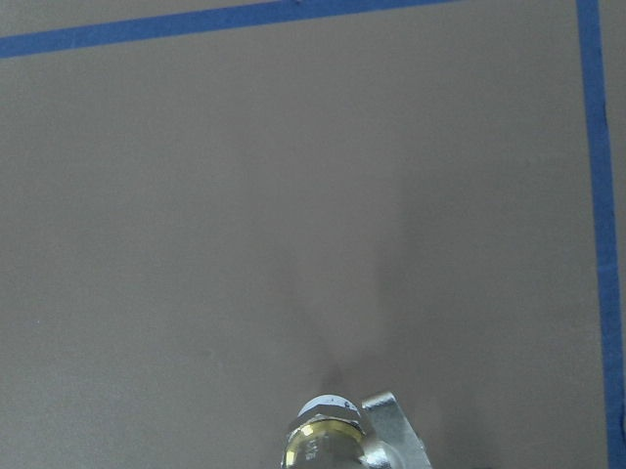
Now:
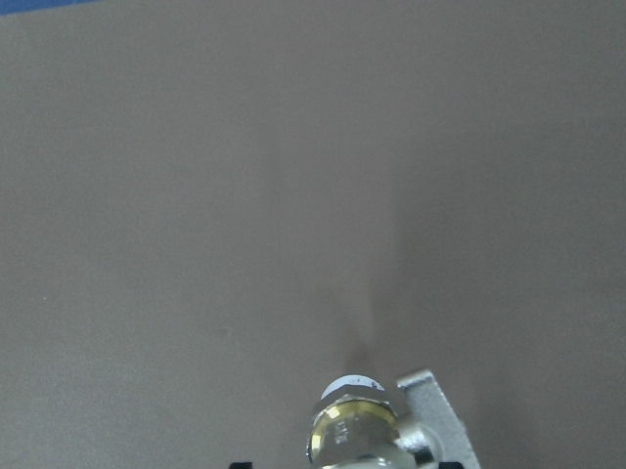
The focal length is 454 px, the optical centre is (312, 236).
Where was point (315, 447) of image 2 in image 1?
[289, 463]
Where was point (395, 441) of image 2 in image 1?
[360, 458]
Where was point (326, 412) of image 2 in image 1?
[300, 430]
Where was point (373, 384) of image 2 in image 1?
[345, 404]
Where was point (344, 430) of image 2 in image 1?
[314, 448]
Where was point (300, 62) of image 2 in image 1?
[280, 105]
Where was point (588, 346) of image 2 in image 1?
[546, 368]
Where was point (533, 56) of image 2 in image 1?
[492, 101]
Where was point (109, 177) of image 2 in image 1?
[101, 208]
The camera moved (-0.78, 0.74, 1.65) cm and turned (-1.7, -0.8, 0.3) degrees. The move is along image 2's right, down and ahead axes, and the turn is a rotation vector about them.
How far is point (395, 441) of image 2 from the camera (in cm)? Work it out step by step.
Same point in image 1: (360, 458)
Lens distortion: small
With the camera's turn undone = (360, 458) rotated by (1.7, 0.8, -0.3) degrees = (367, 442)
Disparity in x = 367 - 395 = -28 px
Pixels from centre = 367 - 312 = 55 px
Depth = (focal length * move right - pixels from centre * move ahead) / disparity = (454 * (-0.78) - 55 * 1.65) / (-28) = (-354.12 - 90.75) / (-28) = -444.87 / (-28) = 15.9 cm
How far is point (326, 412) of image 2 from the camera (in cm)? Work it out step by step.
Same point in image 1: (300, 430)
Lens distortion: small
With the camera's turn undone = (300, 430) rotated by (1.7, 0.8, -0.3) degrees = (307, 414)
Disparity in x = 307 - 326 = -19 px
Pixels from centre = 307 - 312 = -5 px
Depth = (focal length * move right - pixels from centre * move ahead) / disparity = (454 * (-0.78) - (-5) * 1.65) / (-19) = (-354.12 - (-8.25)) / (-19) = -345.87 / (-19) = 18.2 cm
